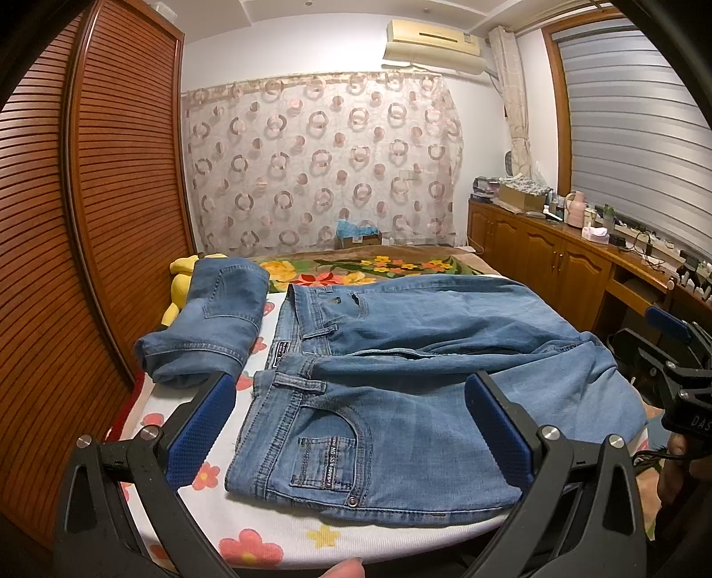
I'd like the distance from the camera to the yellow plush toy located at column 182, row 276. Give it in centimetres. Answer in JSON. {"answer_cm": 92.4}
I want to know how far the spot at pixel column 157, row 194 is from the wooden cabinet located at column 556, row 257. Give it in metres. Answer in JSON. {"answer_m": 2.024}
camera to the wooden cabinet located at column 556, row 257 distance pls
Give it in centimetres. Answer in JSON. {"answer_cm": 128.4}
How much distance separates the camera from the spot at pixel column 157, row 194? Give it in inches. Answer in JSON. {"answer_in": 33.9}
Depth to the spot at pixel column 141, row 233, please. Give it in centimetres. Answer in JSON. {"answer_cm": 77.2}
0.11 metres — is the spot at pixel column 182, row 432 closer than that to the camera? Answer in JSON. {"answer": true}
